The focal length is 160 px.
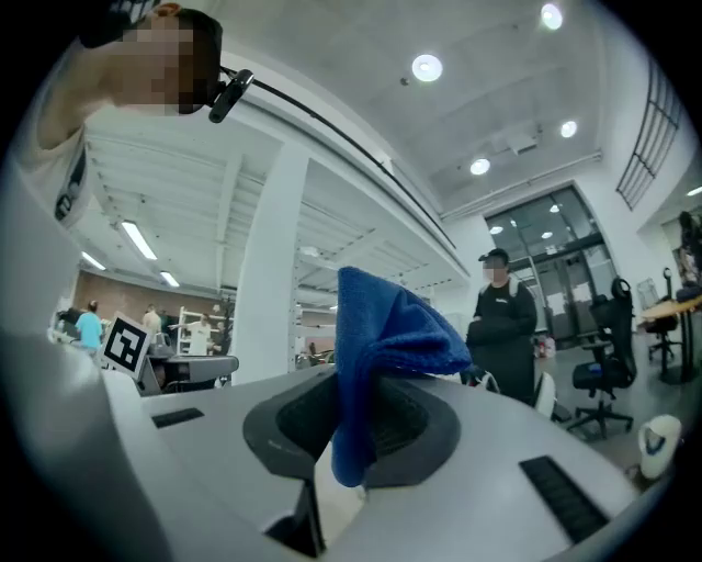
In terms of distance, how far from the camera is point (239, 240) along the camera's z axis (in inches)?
94.38

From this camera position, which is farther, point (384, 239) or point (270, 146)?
point (384, 239)

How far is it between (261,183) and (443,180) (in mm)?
5782

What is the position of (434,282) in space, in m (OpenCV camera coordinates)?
(2.594, -0.011, 5.045)

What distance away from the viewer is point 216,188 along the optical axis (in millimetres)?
1392

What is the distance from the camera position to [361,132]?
107.84 inches

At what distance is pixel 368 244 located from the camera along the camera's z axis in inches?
97.66

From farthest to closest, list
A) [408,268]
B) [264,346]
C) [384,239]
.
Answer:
[408,268]
[384,239]
[264,346]

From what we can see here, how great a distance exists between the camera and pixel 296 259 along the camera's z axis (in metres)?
0.867

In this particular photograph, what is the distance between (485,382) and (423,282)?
181.38 inches

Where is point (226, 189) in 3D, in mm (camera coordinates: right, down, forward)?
(-1247, -911, 1243)

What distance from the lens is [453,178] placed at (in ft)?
15.121

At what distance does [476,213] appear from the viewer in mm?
4601

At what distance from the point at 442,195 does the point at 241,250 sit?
21.473 feet

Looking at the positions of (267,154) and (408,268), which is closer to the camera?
(267,154)

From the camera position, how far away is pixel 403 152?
3953 mm

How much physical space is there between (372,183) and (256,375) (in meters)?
1.906

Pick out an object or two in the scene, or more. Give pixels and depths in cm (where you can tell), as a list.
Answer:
- cloth (384, 346)
- person (502, 319): 87.7 cm
